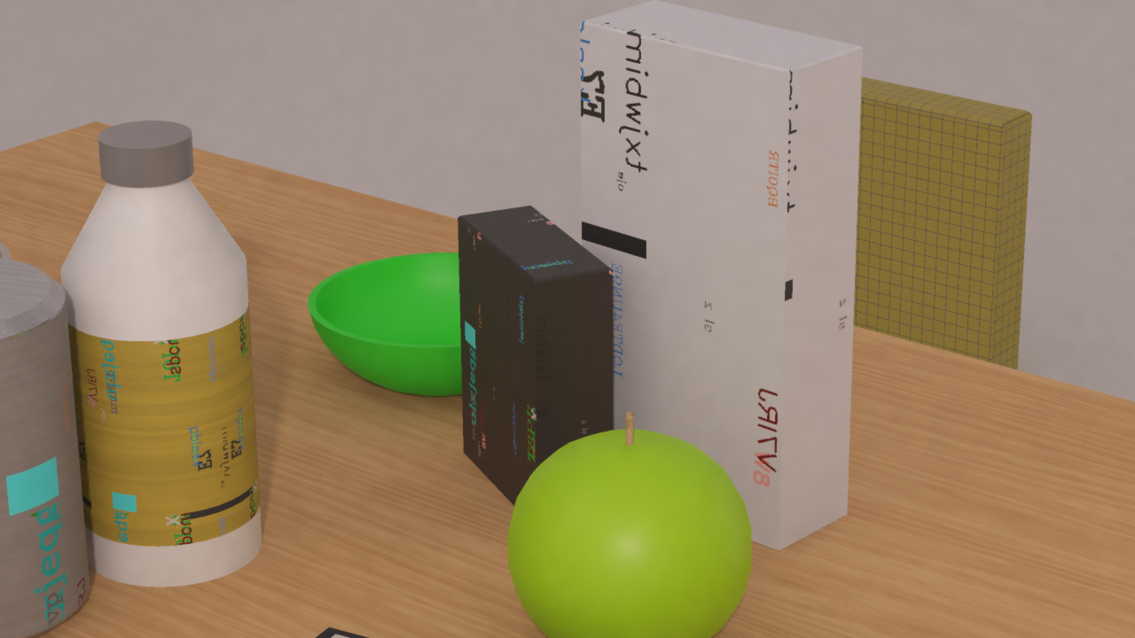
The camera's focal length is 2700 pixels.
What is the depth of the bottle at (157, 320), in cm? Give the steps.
Real size ~ 15.4 cm
Endpoints: (141, 120), (180, 585)
Size in pixels = sqrt((180 - 141)**2 + (585 - 120)**2) = 467 px
Distance = focal length * real size / size in pixels = 2700 * 15.4 / 467 = 89.0 cm
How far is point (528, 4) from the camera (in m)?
4.179
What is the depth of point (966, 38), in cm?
398.0
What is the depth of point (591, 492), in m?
0.811
